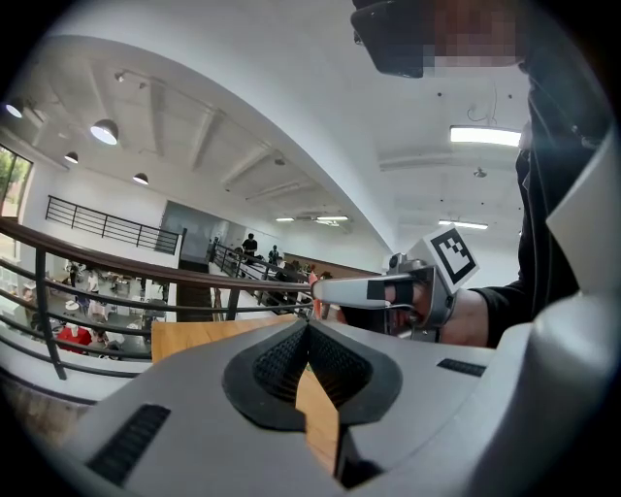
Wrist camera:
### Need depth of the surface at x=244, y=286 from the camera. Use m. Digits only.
0.93

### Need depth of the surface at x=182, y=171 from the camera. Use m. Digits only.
3.70

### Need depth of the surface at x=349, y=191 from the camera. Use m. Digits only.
1.66

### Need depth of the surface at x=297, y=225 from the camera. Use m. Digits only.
6.66

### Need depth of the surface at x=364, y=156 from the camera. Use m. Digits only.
1.95

